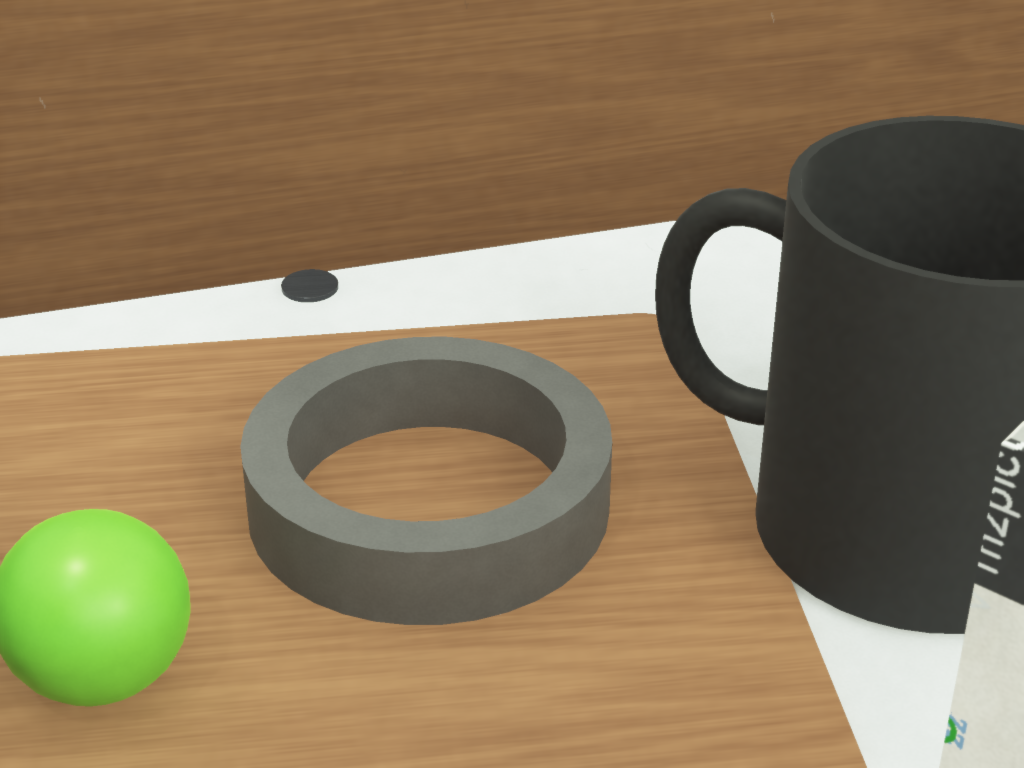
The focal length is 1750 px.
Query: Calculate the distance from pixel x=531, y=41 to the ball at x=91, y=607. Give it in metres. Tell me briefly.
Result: roughly 0.581m
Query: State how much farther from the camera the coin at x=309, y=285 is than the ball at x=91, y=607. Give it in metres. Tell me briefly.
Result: Around 0.195m, I think.
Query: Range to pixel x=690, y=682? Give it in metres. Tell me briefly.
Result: Around 0.431m.
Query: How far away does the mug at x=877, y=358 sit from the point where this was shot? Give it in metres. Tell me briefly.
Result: 0.410m or so.
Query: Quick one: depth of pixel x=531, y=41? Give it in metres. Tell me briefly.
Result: It's 0.919m away.
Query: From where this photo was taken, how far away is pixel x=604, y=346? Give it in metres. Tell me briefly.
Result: Roughly 0.559m.
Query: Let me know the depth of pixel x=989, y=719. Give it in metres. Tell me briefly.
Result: 0.261m.
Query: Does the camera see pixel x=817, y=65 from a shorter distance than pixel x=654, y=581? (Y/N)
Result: N
